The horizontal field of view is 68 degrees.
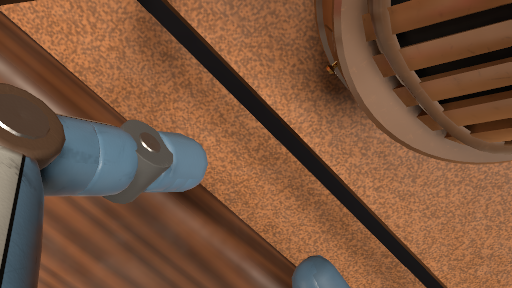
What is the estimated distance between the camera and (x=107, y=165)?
0.10 metres

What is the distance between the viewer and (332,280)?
0.16 metres

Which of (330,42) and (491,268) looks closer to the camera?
(330,42)

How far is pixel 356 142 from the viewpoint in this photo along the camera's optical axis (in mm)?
1011

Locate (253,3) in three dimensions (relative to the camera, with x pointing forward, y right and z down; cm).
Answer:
(86.8, -0.6, -32.1)

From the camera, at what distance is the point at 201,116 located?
3.239 ft

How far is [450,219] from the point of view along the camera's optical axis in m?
1.11

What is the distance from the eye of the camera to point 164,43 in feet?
2.98

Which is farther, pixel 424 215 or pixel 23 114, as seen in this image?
pixel 424 215

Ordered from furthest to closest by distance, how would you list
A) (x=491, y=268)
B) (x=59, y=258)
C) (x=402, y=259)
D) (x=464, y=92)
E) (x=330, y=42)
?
(x=491, y=268) > (x=402, y=259) > (x=330, y=42) > (x=464, y=92) > (x=59, y=258)

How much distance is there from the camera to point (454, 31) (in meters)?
0.53

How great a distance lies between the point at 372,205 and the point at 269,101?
43.4cm

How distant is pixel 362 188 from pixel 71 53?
83.8 cm

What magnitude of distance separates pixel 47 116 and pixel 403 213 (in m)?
1.14

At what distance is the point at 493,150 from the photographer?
66.1cm

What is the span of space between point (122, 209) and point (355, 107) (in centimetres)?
84.8

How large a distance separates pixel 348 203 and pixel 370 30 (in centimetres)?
35.9

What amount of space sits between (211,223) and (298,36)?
76.1cm

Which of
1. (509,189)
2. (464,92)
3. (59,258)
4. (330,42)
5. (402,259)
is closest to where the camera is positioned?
(59,258)

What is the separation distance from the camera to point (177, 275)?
8.46 inches

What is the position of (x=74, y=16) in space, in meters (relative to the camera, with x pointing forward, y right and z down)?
(0.887, -0.424, -0.298)

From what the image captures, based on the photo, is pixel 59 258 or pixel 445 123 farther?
pixel 445 123

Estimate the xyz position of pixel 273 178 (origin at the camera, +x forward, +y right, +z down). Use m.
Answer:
(1.062, 0.049, 0.097)
